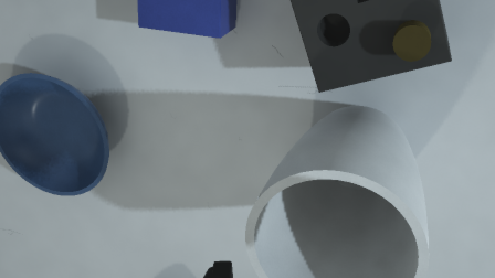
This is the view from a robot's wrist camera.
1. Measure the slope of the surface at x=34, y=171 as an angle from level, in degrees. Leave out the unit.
59
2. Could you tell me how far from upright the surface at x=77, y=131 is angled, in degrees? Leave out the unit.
90
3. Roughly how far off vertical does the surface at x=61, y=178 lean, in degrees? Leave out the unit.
36
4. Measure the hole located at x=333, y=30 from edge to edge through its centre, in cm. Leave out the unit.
1.5
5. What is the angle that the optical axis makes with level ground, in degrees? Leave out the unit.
60
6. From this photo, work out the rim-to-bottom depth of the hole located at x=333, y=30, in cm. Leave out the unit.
0.9
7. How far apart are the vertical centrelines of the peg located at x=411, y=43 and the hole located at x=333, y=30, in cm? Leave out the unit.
3.5
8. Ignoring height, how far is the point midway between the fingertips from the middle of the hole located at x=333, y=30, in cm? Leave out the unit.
6.1
